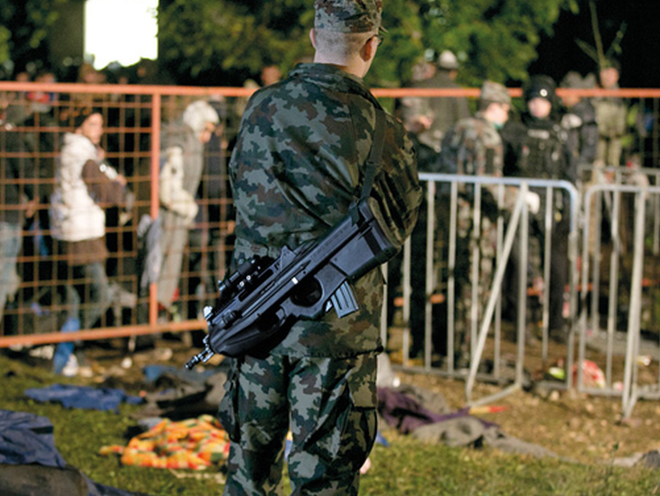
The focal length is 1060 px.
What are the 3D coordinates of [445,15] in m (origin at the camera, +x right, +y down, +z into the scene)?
(1.39, -2.78, 12.70)

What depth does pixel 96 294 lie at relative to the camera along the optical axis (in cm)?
851

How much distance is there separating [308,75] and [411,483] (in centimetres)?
272

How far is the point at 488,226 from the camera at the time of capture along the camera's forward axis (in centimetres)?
822

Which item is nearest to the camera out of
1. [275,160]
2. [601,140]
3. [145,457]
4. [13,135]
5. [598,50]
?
[275,160]

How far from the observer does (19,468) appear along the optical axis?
4.79 metres

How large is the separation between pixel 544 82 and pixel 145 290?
12.9ft

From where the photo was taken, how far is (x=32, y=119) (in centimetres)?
838

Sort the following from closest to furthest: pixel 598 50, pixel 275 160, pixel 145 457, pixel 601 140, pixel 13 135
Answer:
pixel 275 160
pixel 145 457
pixel 13 135
pixel 601 140
pixel 598 50

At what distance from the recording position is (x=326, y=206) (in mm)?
3712

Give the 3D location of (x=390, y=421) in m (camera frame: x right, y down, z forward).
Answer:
(0.38, 1.10, 6.71)

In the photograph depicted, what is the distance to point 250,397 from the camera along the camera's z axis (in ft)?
12.5

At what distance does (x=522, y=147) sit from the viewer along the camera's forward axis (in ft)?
29.9

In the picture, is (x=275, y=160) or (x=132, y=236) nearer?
(x=275, y=160)

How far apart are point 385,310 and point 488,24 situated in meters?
6.32

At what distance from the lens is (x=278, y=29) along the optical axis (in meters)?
12.4

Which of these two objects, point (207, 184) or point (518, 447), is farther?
point (207, 184)

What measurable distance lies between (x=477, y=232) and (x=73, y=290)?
3.26 metres

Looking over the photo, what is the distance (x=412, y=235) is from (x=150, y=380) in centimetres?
251

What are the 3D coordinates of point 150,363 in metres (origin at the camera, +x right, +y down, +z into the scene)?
(-1.45, 0.93, 8.52)

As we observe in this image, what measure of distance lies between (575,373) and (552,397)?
1.66 feet

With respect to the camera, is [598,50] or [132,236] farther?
[598,50]

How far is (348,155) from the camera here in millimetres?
3713
